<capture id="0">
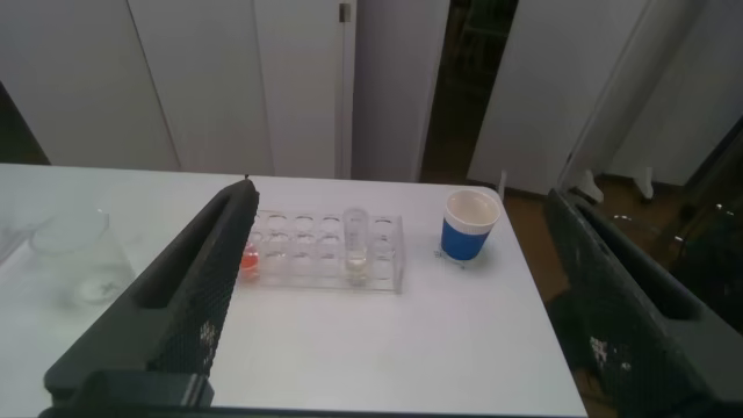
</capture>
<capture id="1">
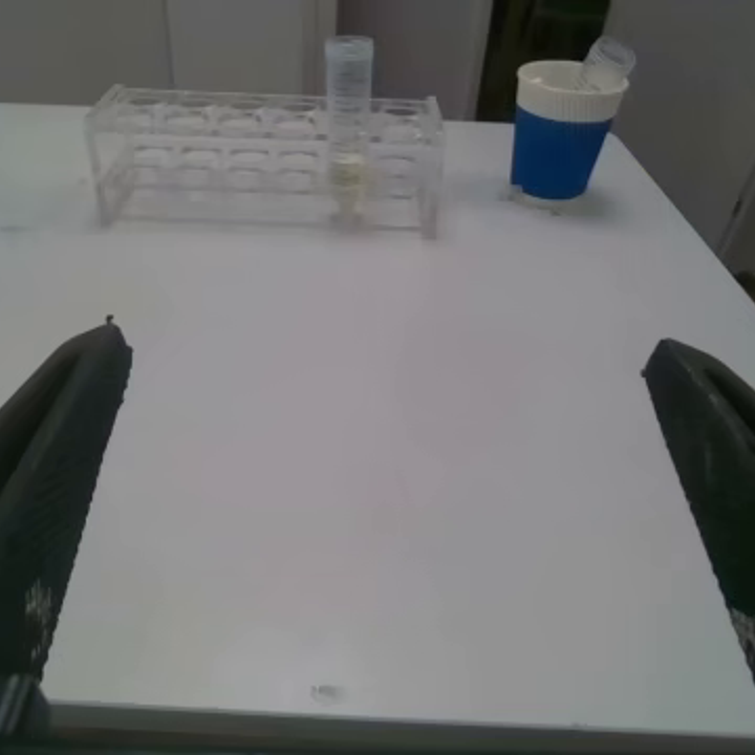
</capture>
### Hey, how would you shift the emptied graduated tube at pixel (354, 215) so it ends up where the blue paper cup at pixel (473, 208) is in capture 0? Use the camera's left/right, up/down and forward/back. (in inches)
6.5 in to the right, 0.4 in up, 3.1 in forward

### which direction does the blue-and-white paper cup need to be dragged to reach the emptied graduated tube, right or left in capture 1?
Left

